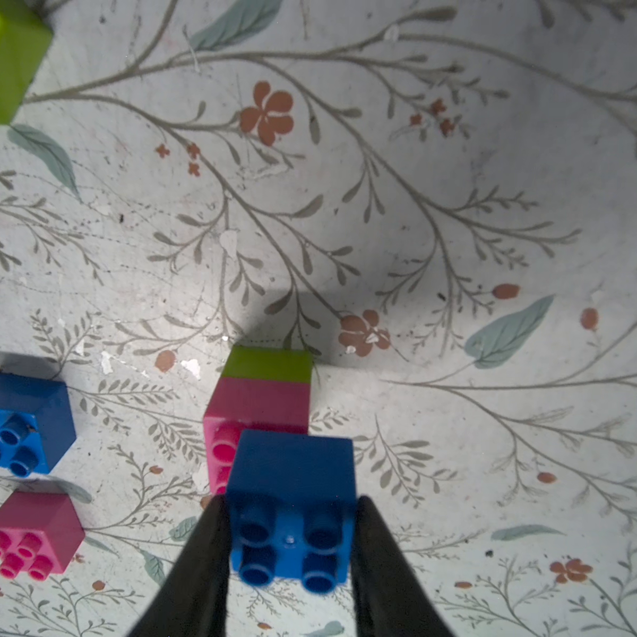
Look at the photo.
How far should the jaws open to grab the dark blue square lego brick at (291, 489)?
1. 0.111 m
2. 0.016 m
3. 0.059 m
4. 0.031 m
4.
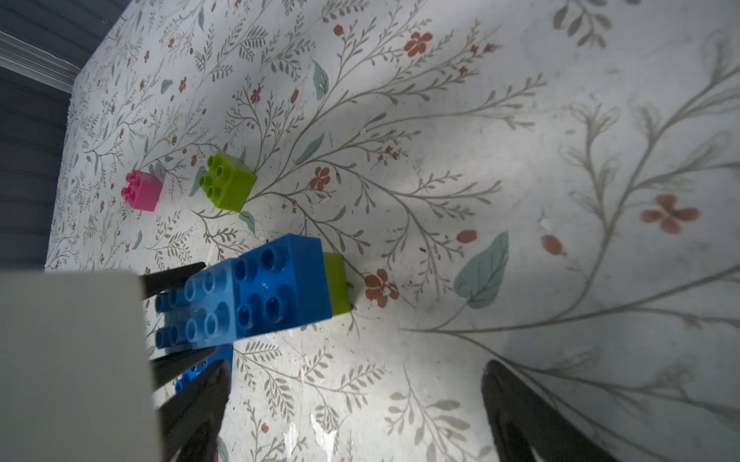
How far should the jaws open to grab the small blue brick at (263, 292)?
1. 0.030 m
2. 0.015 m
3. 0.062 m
1.
